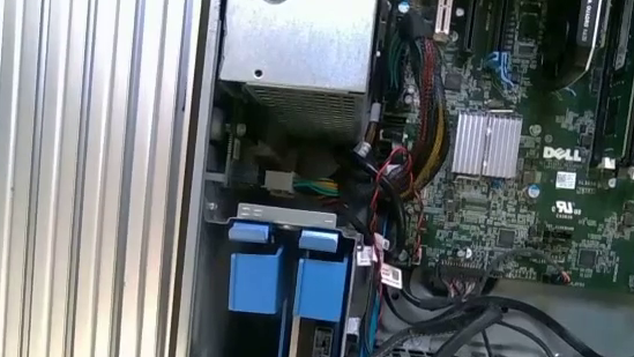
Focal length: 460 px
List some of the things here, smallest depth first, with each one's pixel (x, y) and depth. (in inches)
- black cable: [395, 201], 10.1 in
- multicolored wire bundle: [429, 151], 10.4 in
- black cable: [364, 327], 10.5 in
- multicolored wire bundle: [321, 186], 10.7 in
- silver heat sink: [486, 144], 12.5 in
- black cable: [495, 263], 12.8 in
- black cable: [437, 303], 12.8 in

